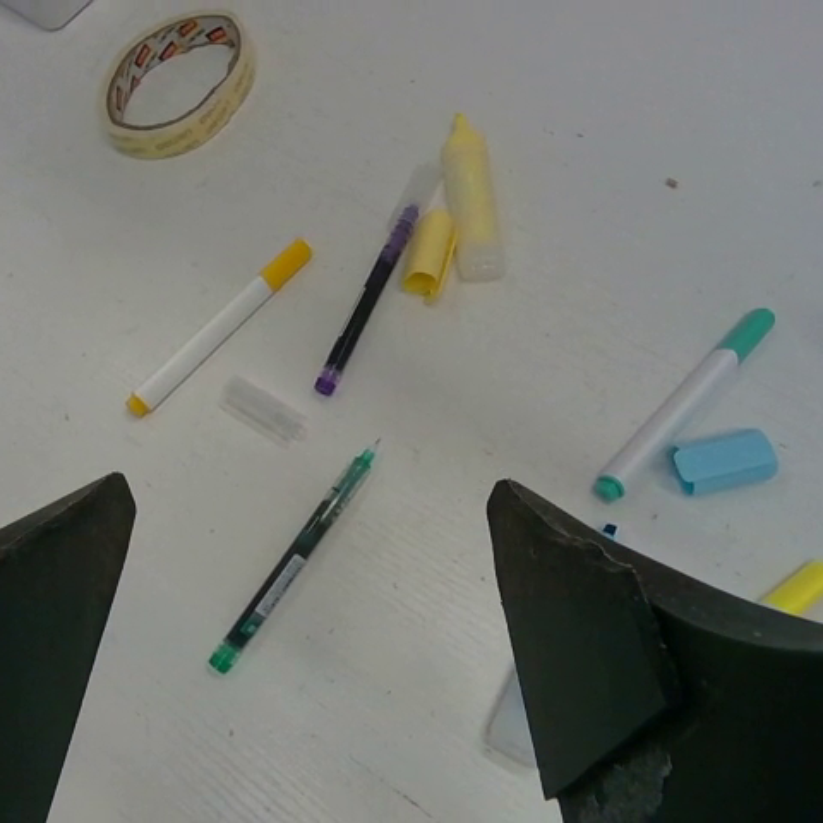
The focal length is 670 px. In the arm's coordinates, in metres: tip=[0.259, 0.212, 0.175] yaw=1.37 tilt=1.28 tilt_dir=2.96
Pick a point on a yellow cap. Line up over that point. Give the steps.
Yellow cap: pixel (295, 256)
Where the gripper would land: (353, 597)
Offset right in the image: about -0.028 m
Offset up in the image: about 0.170 m
Image right, in the arm's axes = (cos(yaw), sin(yaw)) = (cos(1.37), sin(1.37)) = (0.199, 0.980)
Image up, in the arm's axes = (-sin(yaw), cos(yaw)) = (-0.980, 0.199)
Move = offset right * image right + offset up * image up = -0.028 * (0.199, 0.980) + 0.170 * (-0.980, 0.199) = (-0.172, 0.006) m
Goal = tip + move = (0.259, 0.212) + (-0.172, 0.006) = (0.087, 0.218) m
Distance to move = sqrt((-0.172)^2 + 0.006^2) = 0.172 m
Already lined up (within 0.02 m)? 0.172 >= 0.02, so no
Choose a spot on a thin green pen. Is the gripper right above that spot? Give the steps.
Thin green pen: pixel (223, 659)
Where the gripper would land: (353, 597)
Offset right in the image: about -0.054 m
Offset up in the image: about -0.026 m
Image right, in the arm's axes = (cos(yaw), sin(yaw)) = (cos(1.37), sin(1.37)) = (0.199, 0.980)
Image up, in the arm's axes = (-sin(yaw), cos(yaw)) = (-0.980, 0.199)
Move = offset right * image right + offset up * image up = -0.054 * (0.199, 0.980) + (-0.026) * (-0.980, 0.199) = (0.015, -0.058) m
Goal = tip + move = (0.259, 0.212) + (0.015, -0.058) = (0.274, 0.154) m
Distance to move = sqrt(0.015^2 + (-0.058)^2) = 0.060 m
Lined up (within 0.02 m)? 0.060 >= 0.02, so no
